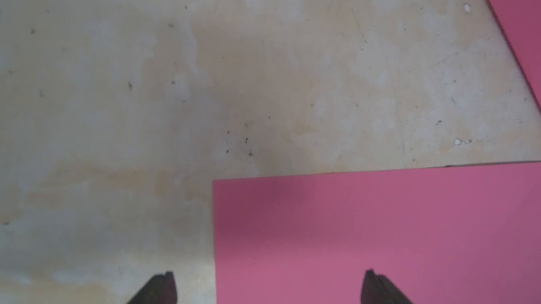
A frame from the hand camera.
If the hand keeps moving straight where it points, how far until the fingertips are level with the pink paper at (450, 228)?
Answer: Roughly 4.1 centimetres ahead of the tips.
Does the pink paper at (450, 228) lie left or right of the jaws?
Answer: Right.
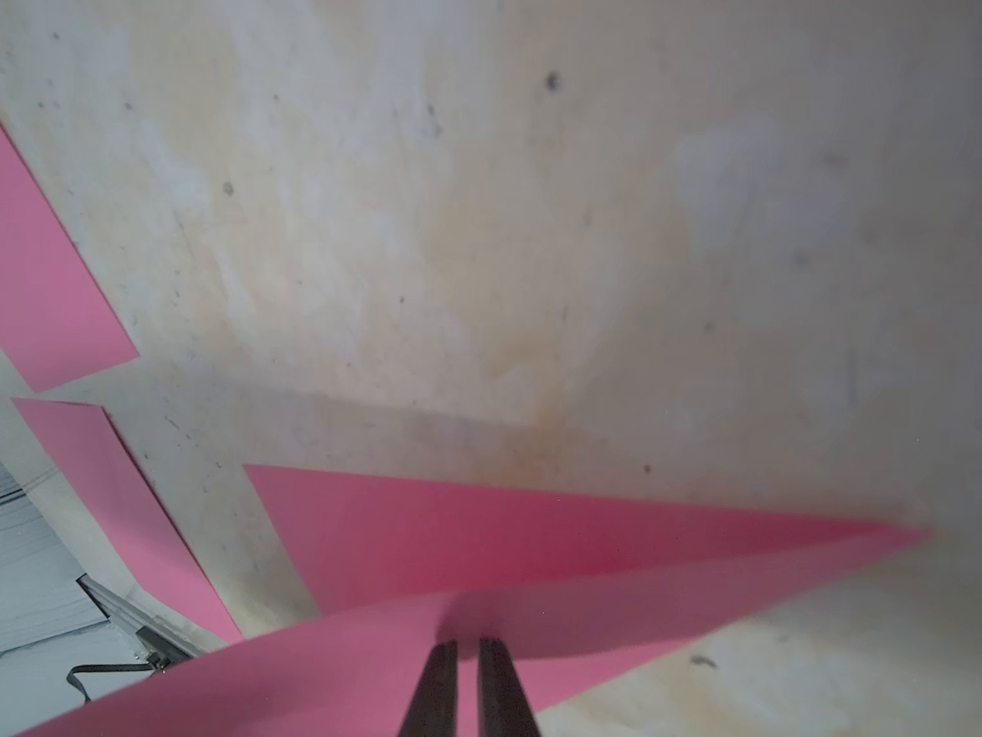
If the hand keeps moving straight where it points, how far until the fingertips are level with the pink paper at (73, 429)?
Answer: Roughly 17.1 centimetres ahead of the tips.
Does the pink paper at (73, 429) lie left or right of the jaws?
Answer: Left.
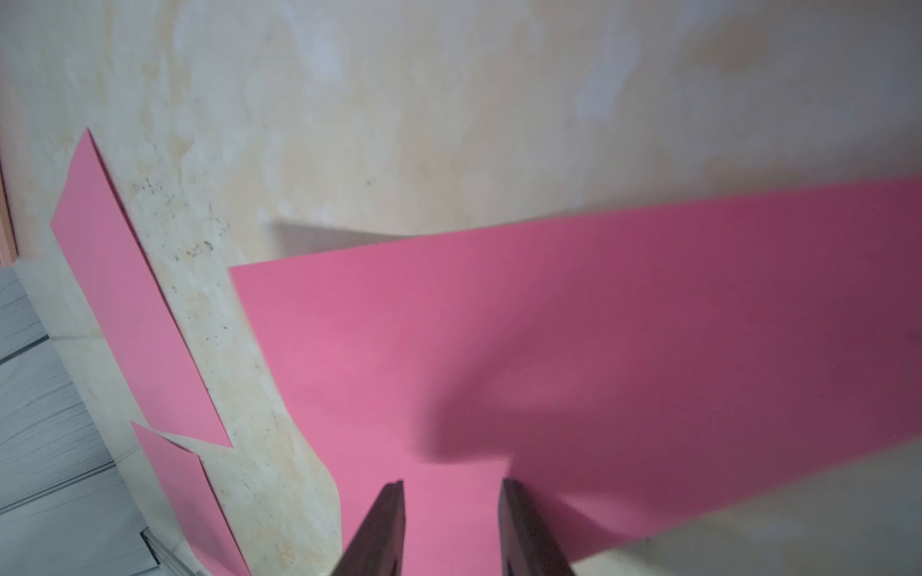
Does the pink paper at (658, 361) lie left or right of the jaws?
Answer: Right.
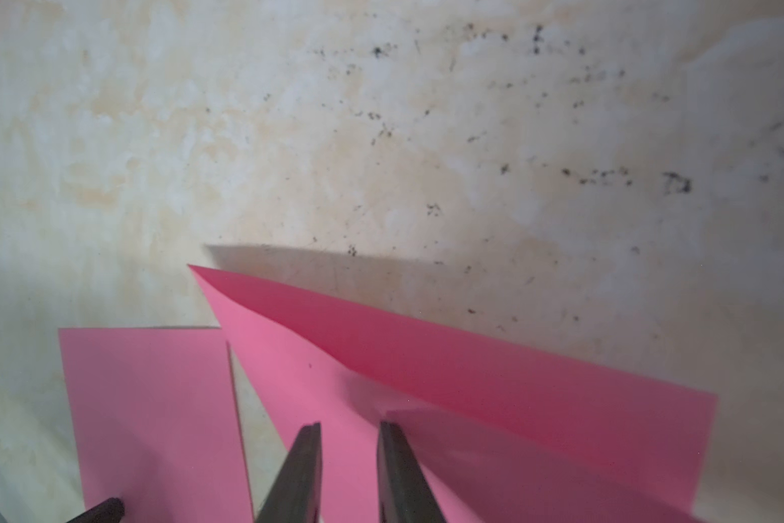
Does the pink paper at (148, 380) lie left or right of the jaws?
Answer: Left.
